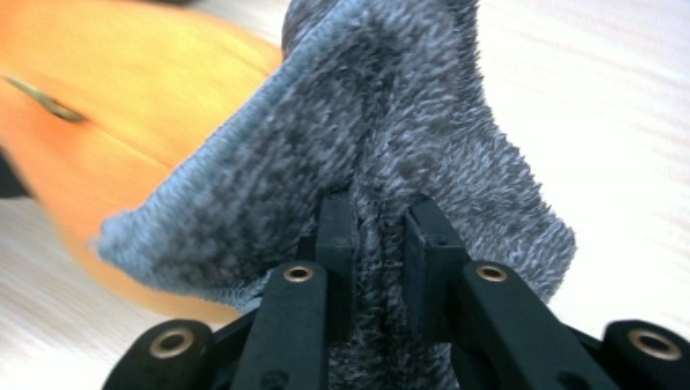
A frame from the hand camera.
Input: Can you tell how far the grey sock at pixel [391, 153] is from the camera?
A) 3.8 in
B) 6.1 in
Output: A
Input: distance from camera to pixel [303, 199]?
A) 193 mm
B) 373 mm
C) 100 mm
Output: C
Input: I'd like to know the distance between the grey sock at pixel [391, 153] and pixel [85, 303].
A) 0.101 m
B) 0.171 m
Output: B
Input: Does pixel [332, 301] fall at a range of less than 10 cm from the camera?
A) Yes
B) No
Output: A
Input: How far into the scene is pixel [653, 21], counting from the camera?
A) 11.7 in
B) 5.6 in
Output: A
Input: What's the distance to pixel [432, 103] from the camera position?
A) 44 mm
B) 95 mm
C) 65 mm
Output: B
